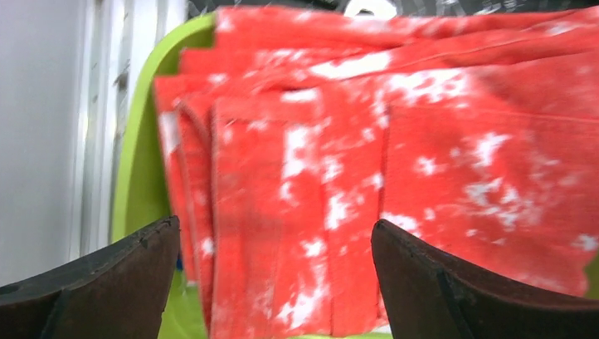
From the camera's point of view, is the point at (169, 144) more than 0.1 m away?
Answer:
Yes.
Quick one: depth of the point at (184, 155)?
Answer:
I'd say 0.221 m.
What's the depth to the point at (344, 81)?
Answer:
The depth is 0.222 m.
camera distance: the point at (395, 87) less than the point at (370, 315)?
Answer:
Yes.
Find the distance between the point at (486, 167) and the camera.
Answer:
The camera is 0.233 m from the point at (486, 167).
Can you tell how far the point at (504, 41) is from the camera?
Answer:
Depth: 0.221 m.
